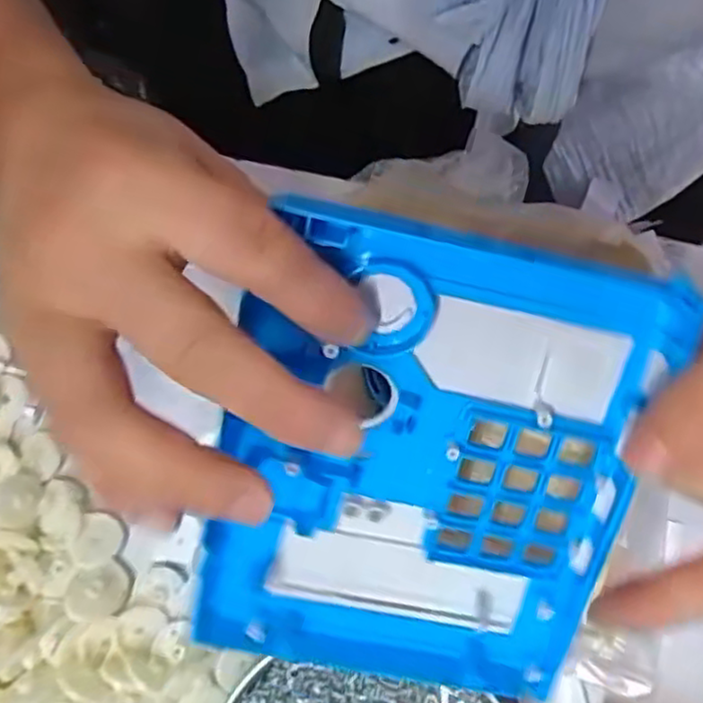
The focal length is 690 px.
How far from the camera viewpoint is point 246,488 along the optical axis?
7.79 inches

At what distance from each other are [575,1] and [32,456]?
315mm

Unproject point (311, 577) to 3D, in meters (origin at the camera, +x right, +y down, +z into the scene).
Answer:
(-0.011, 0.078, 0.264)

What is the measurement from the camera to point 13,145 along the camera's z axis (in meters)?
0.217

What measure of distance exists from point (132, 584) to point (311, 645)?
4.78 inches

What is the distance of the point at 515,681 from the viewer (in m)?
0.266

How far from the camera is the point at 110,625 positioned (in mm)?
343

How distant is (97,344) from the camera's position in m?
0.188

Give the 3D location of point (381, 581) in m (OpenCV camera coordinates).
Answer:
(0.013, 0.080, 0.264)

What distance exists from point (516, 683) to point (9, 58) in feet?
0.908

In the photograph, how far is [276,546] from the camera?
26.1 cm

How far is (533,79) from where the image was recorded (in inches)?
10.24

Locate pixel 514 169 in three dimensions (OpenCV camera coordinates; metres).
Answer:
(0.078, -0.087, 0.310)

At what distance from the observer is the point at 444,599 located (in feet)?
0.861

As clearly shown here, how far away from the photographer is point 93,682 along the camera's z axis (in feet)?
1.101
